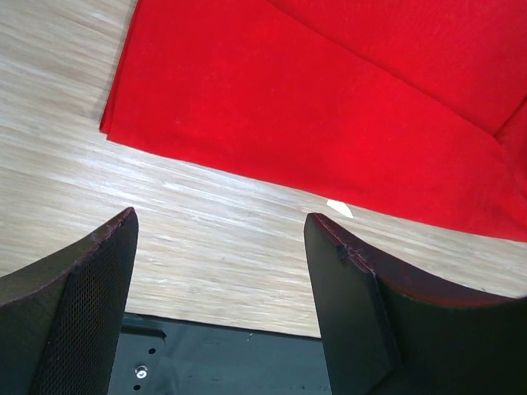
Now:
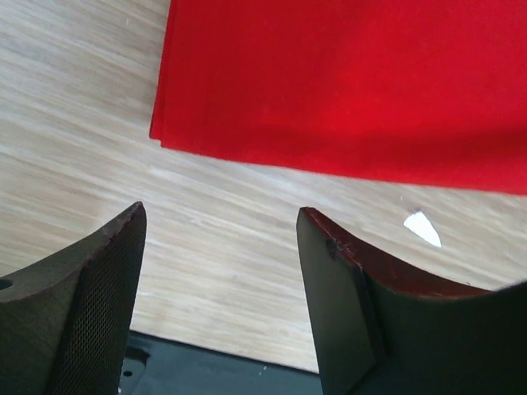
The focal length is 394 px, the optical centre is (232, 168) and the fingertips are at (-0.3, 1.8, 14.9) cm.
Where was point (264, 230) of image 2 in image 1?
[240, 219]
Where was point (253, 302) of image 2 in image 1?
[238, 278]
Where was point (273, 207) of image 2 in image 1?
[242, 201]
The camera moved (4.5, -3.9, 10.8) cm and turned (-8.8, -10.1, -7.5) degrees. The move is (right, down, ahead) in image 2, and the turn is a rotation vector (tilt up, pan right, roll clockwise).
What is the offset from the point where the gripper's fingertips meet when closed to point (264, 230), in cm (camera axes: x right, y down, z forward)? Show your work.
Same point in image 1: (240, 219)
Lens distortion: small
With the camera's turn undone = (240, 219) rotated by (8.8, 10.1, 7.5) degrees = (307, 164)
Shift in y = 164 - 230 = -66 px
Pixels from centre = 164 - 168 = -4 px
Depth = (focal length × move down - pixels from centre × move ahead) / shift = (394 × (-3.9) - (-4) × 10.8) / (-66) = (-1536.6 - (-43.2)) / (-66) = -1493.4 / (-66) = 22.6 cm
Right of the camera = (x - centre x) × depth / focal length = (264 - 232) × 22.6 / 394 = 1.8 cm
Down from the camera = (y - centre y) × depth / focal length = (230 - 168) × 22.6 / 394 = 3.6 cm
Offset = (right, down, depth) - fingertips = (1.8, 3.6, 22.6) - (-0.3, 1.8, 14.9) = (2.1, 1.8, 7.7) cm
Would the fingertips close on that exact spot? no
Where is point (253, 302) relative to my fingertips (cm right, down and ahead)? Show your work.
Same point in image 1: (238, 278)
Lens distortion: small
With the camera's turn undone = (238, 278) rotated by (8.8, 10.1, 7.5) degrees = (297, 221)
Shift in y = 221 - 302 = -81 px
Pixels from centre = 221 - 168 = 53 px
Depth = (focal length × move down - pixels from centre × move ahead) / shift = (394 × (-3.9) - 53 × 10.8) / (-81) = (-1536.6 - 572.4) / (-81) = -2109 / (-81) = 26.0 cm
Right of the camera = (x - centre x) × depth / focal length = (253 - 232) × 26.0 / 394 = 1.4 cm
Down from the camera = (y - centre y) × depth / focal length = (302 - 168) × 26.0 / 394 = 8.8 cm
Offset = (right, down, depth) - fingertips = (1.4, 8.8, 26.0) - (-0.3, 1.8, 14.9) = (1.7, 7.0, 11.1) cm
Would the fingertips close on that exact spot? no
